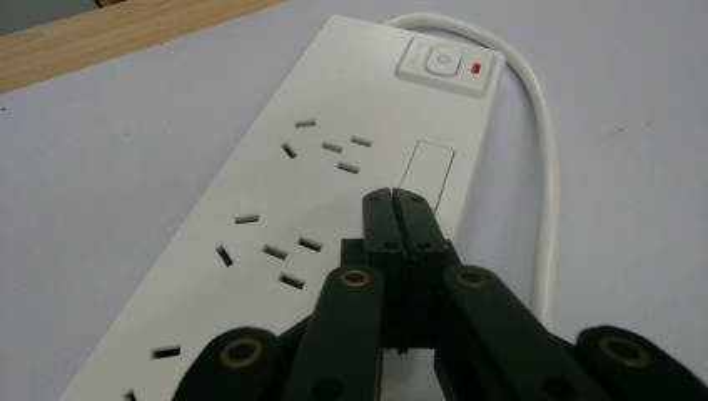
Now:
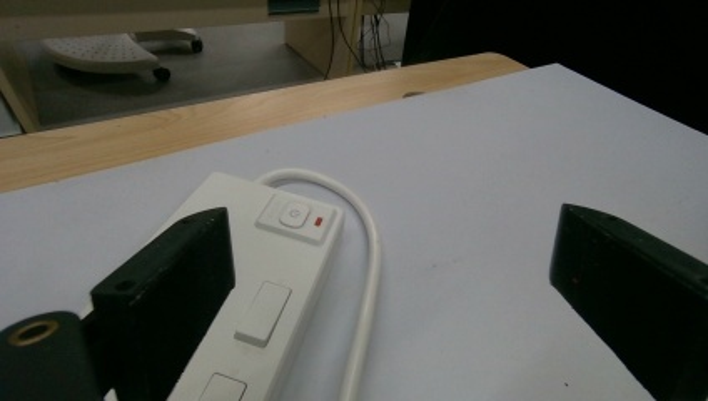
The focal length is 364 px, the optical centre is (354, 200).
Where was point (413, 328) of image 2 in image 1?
[599, 204]
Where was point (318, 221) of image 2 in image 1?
[475, 68]
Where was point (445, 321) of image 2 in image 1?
[643, 197]
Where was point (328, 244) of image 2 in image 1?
[491, 96]
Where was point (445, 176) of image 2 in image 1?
[625, 14]
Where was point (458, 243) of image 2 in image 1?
[653, 100]
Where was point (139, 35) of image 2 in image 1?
out of view
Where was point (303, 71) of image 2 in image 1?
out of view
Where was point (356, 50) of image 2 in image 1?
out of view
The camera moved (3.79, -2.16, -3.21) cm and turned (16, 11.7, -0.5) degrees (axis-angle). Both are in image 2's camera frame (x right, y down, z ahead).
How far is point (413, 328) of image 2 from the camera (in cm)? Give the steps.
Same point in image 1: (599, 204)
Lens distortion: small
With the camera's turn undone = (599, 204) rotated by (-16, -11.7, 0.5) degrees = (510, 305)
Disparity in x = 510 - 413 = 97 px
Pixels from centre = 510 - 354 = 156 px
Depth = (focal length * move right - pixels from centre * move ahead) / disparity = (364 * 3.79 - 156 * (-3.21)) / 97 = (1379.56 - (-500.76)) / 97 = 1880.32 / 97 = 19.4 cm
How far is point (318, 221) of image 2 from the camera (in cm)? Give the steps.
Same point in image 1: (475, 68)
Lens distortion: small
With the camera's turn undone = (475, 68) rotated by (-16, -11.7, 0.5) degrees = (393, 179)
Disparity in x = 393 - 318 = 75 px
Pixels from centre = 393 - 354 = 39 px
Depth = (focal length * move right - pixels from centre * move ahead) / disparity = (364 * 3.79 - 39 * (-3.21)) / 75 = (1379.56 - (-125.19)) / 75 = 1504.75 / 75 = 20.1 cm
